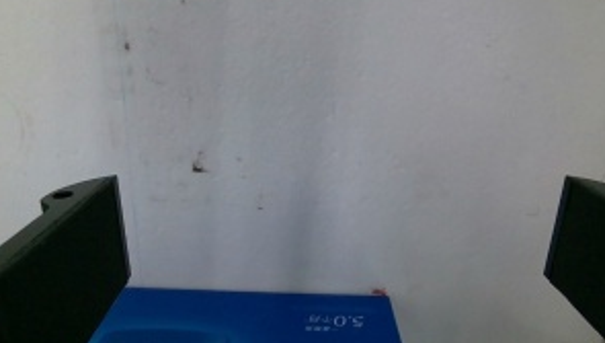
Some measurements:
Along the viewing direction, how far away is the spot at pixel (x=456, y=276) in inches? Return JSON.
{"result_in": 11.0}
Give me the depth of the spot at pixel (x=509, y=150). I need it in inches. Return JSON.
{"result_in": 10.0}
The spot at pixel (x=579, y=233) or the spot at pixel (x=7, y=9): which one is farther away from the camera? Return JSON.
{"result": "spot at pixel (x=7, y=9)"}
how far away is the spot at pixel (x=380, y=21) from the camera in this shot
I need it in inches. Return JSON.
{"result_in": 9.3}
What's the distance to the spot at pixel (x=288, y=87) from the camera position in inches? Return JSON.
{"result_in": 9.7}
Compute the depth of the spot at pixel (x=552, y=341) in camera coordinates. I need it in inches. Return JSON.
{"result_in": 11.5}
